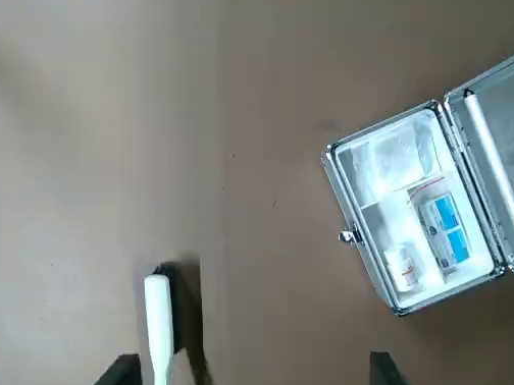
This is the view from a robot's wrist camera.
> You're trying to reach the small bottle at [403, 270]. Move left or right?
right
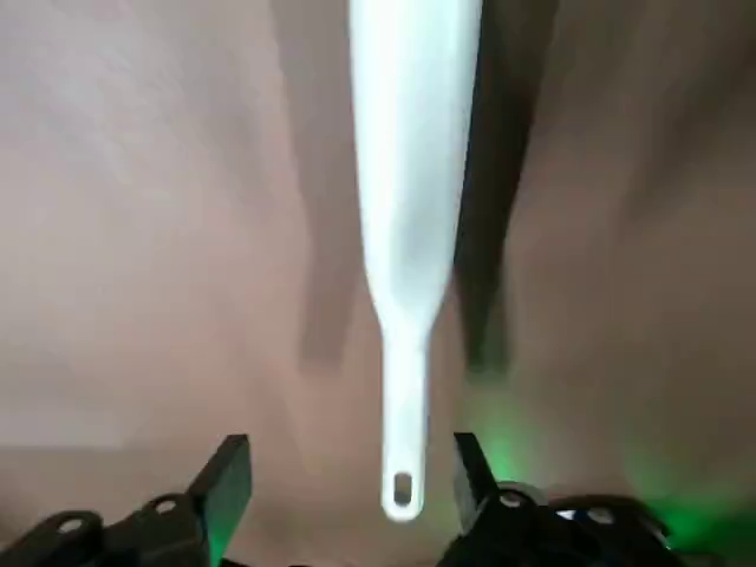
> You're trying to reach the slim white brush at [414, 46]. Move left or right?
right
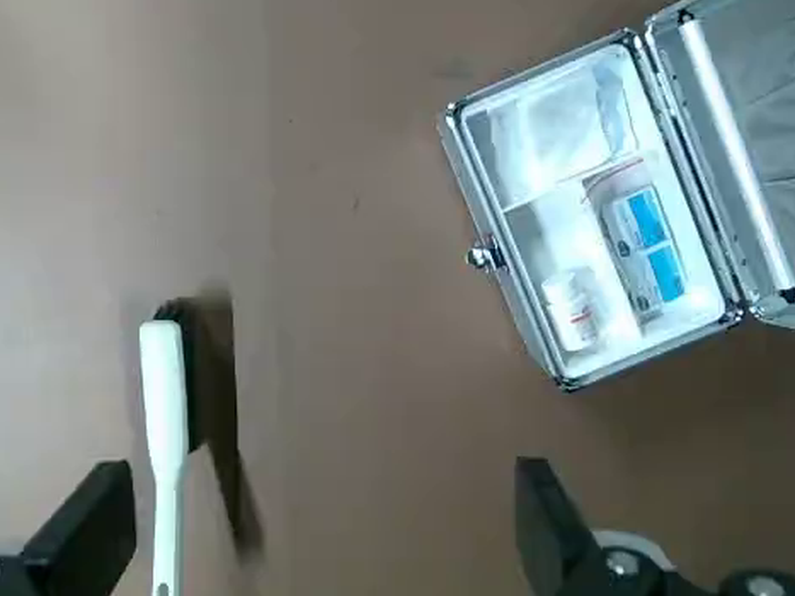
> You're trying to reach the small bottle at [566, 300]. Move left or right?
right
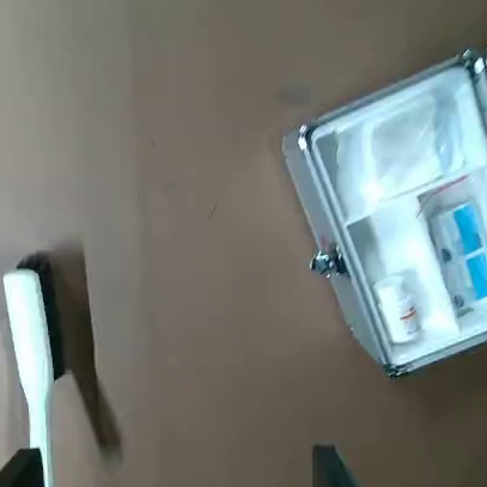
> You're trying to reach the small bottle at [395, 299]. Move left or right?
right
